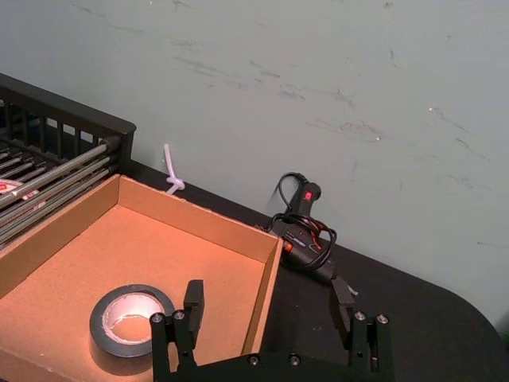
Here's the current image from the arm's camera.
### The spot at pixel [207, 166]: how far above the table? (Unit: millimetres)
about 33 millimetres

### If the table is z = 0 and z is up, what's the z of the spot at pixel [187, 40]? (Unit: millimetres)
about 181 millimetres

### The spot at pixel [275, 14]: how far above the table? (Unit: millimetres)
about 236 millimetres

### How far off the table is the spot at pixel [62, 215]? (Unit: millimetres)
about 38 millimetres

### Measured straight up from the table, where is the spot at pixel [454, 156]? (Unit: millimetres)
about 163 millimetres

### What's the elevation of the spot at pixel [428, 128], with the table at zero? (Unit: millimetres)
about 181 millimetres

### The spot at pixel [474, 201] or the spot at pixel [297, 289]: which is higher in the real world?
the spot at pixel [474, 201]

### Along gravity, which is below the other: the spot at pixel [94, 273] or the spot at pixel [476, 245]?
the spot at pixel [94, 273]

